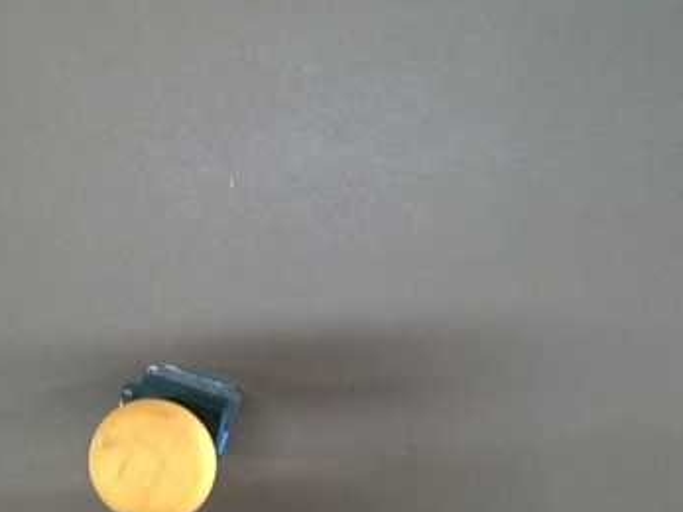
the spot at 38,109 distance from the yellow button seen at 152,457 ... 153 millimeters
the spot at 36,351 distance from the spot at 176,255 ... 70 millimeters
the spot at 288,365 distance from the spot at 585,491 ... 127 millimeters
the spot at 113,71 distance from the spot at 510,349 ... 189 millimeters
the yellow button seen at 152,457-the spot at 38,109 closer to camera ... the yellow button seen at 152,457
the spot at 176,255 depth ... 297 millimeters
